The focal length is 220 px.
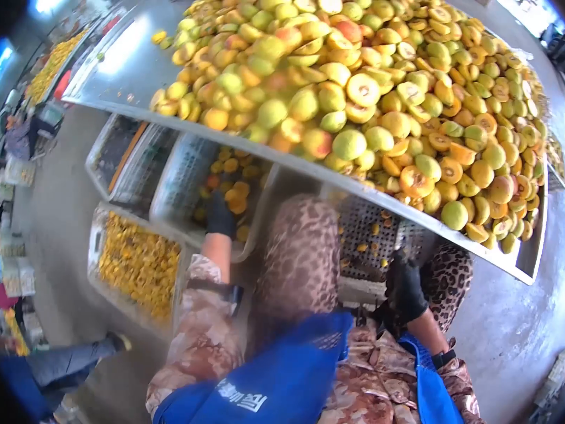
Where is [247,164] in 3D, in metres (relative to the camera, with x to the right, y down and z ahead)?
(-0.142, -0.191, 0.848)

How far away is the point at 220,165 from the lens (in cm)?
83.8

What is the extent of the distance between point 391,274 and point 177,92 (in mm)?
677

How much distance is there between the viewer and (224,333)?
0.799ft

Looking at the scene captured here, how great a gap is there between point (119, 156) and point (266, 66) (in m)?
0.740

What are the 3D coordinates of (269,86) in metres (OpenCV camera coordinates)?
(-0.029, -0.259, 0.396)

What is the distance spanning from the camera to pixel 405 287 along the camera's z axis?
373 millimetres

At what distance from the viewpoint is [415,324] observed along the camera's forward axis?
0.324 metres

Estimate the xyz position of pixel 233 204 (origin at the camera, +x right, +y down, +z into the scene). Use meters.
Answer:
(-0.126, -0.018, 0.550)

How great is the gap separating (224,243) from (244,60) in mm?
395

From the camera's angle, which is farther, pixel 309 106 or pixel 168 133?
pixel 168 133

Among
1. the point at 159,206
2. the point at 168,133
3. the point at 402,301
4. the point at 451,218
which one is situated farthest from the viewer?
the point at 168,133

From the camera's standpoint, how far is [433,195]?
0.346m

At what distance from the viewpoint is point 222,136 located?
1.345 feet

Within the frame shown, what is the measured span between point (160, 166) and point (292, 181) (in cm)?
64.6

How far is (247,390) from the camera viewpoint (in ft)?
0.461

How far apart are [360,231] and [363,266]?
13.4 cm

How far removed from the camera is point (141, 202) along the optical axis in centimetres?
86.6

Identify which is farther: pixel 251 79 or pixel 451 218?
pixel 251 79

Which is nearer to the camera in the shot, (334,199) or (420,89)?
(420,89)

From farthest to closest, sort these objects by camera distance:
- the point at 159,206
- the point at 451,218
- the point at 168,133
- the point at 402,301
the point at 168,133 → the point at 159,206 → the point at 402,301 → the point at 451,218

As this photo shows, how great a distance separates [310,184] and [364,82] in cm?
39.5

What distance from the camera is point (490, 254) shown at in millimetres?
313
